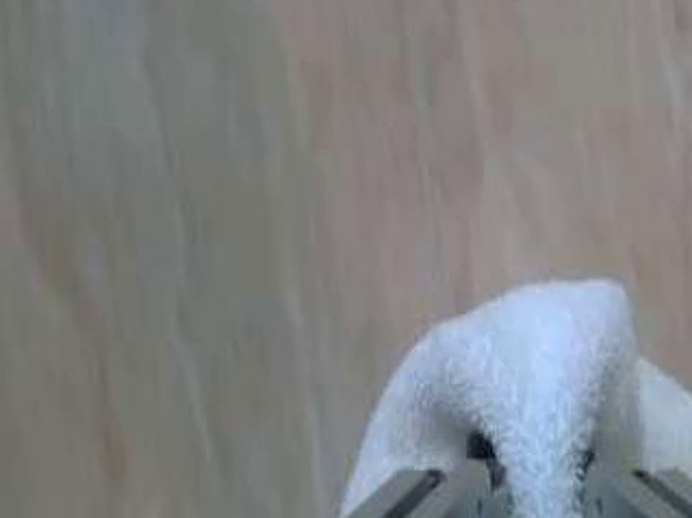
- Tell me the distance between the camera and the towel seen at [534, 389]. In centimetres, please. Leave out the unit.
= 17.5
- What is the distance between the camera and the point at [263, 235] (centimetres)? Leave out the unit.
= 30.4
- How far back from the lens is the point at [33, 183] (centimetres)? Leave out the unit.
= 31.3
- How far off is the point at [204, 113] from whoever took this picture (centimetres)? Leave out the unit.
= 29.9
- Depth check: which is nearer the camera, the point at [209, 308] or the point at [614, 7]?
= point at [614, 7]
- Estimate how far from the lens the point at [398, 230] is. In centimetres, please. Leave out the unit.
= 29.7
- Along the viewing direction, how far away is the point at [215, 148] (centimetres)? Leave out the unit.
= 30.1
